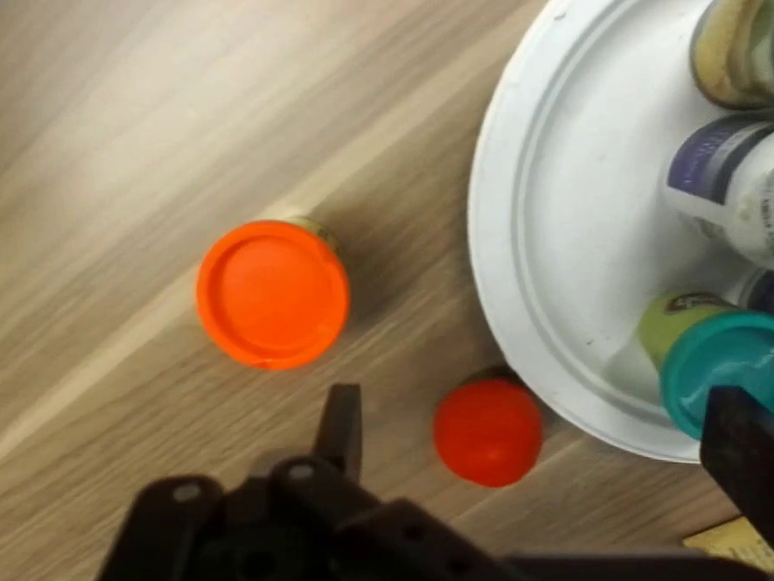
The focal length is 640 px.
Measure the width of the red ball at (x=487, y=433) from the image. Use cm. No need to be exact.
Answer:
4 cm
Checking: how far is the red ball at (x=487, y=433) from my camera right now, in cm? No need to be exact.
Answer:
24 cm
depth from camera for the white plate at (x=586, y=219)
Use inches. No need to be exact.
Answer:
10 in
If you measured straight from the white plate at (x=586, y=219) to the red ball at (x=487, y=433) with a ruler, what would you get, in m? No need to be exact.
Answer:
0.09 m
